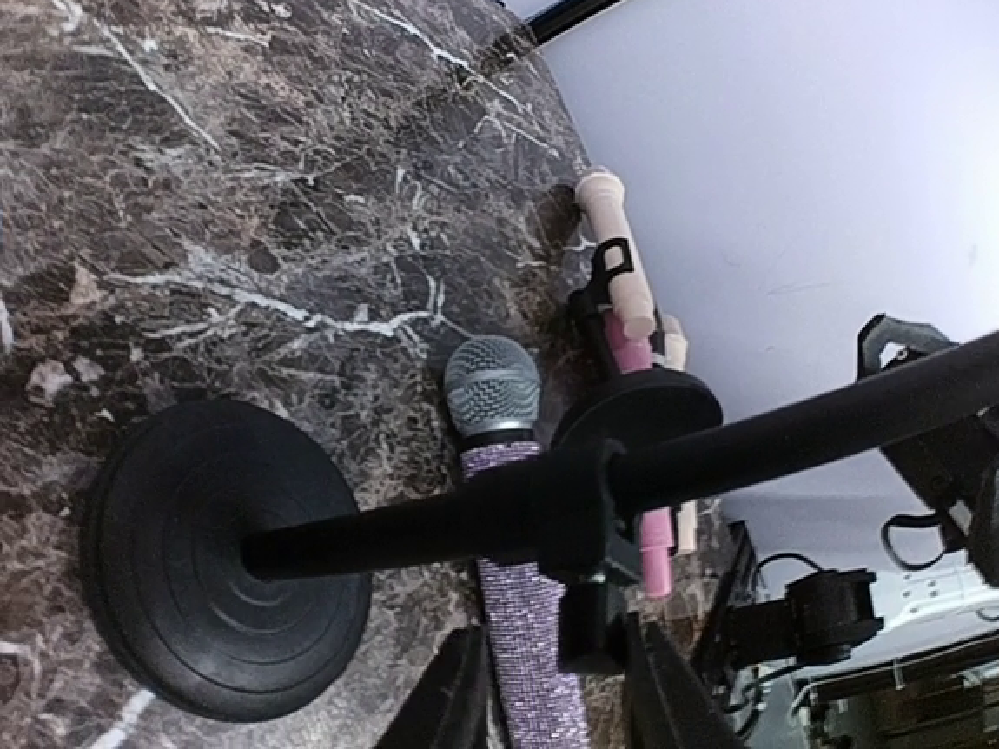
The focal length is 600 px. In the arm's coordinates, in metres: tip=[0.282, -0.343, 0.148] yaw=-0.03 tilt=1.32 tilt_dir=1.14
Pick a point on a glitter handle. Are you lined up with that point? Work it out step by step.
Glitter handle: pixel (542, 697)
Spot straight below the gripper: (556, 650)
Offset right in the picture ~ 0.155 m, ignoring height (the point only appears left of the landing spot because of the viewpoint)
Offset up in the picture ~ 0.005 m, ignoring height (the point only appears below the landing spot because of the viewpoint)
Picture right, in the arm's axes = (cos(yaw), sin(yaw)) = (cos(-0.03), sin(-0.03)) = (1.000, -0.030)
Picture up, in the arm's axes = (-sin(yaw), cos(yaw)) = (0.030, 1.000)
Move = offset right * picture right + offset up * picture up = 0.155 * (1.000, -0.030) + 0.005 * (0.030, 1.000) = (0.155, 0.000) m
Target = tip + move = (0.282, -0.343) + (0.155, 0.000) = (0.437, -0.343) m
Length of the move = sqrt(0.155**2 + 0.000**2) = 0.155 m
Lined up (within 0.02 m)? 0.155 >= 0.02, so no
